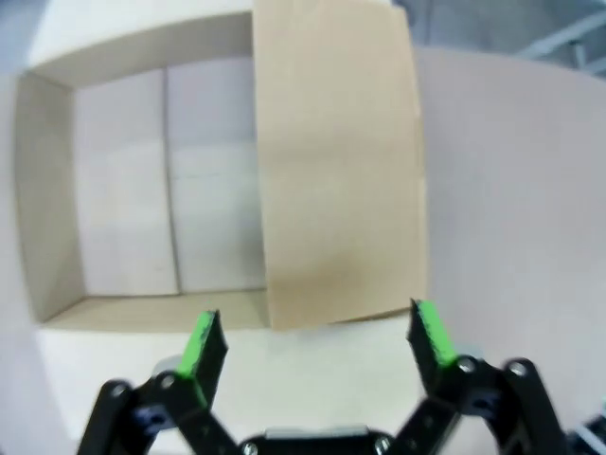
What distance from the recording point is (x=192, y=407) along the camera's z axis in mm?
86

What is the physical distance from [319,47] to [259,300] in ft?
0.72

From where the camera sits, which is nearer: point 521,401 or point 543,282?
point 521,401

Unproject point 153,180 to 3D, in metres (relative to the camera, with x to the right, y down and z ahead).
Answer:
(-0.154, -0.056, 0.327)

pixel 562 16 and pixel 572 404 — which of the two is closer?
pixel 572 404

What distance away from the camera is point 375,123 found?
0.707 ft

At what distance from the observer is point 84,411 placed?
9.58 inches

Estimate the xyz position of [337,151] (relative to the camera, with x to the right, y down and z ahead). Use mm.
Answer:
(21, -53, 211)

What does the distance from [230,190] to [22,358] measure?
1.300 feet

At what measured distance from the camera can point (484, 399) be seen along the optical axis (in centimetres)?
8.4

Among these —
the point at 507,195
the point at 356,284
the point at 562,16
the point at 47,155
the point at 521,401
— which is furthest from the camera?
the point at 562,16

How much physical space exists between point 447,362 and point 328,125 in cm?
15.9

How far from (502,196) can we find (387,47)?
0.23 metres

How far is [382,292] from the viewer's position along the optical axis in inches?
9.16

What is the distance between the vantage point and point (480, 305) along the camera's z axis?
0.36m

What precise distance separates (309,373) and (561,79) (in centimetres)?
45.8

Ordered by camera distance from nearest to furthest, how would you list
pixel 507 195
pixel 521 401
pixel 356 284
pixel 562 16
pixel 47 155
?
pixel 521 401 < pixel 356 284 < pixel 47 155 < pixel 507 195 < pixel 562 16

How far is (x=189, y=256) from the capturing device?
0.34 meters

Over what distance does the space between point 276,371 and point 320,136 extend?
171 mm

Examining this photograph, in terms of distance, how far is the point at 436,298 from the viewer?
359mm

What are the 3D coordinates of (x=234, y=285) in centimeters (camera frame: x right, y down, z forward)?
(-7.1, 5.2, 34.3)

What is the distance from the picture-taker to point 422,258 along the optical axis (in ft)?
0.78

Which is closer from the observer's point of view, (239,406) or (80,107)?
(239,406)
